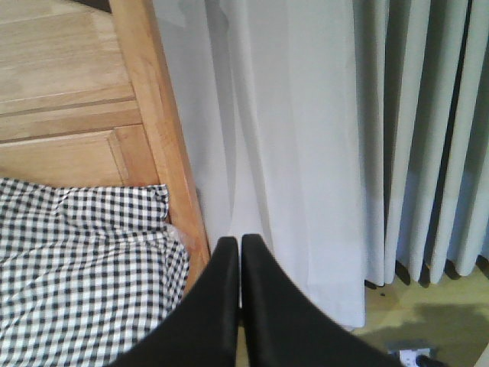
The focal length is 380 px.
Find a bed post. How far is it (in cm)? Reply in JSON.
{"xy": [134, 18], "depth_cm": 69.0}
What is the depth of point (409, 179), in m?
1.099
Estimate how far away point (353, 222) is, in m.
0.963
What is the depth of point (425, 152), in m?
1.030
